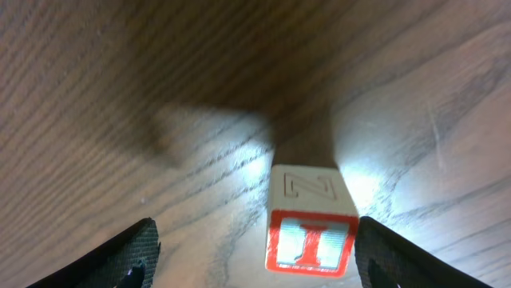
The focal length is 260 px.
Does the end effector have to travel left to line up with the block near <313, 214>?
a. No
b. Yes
a
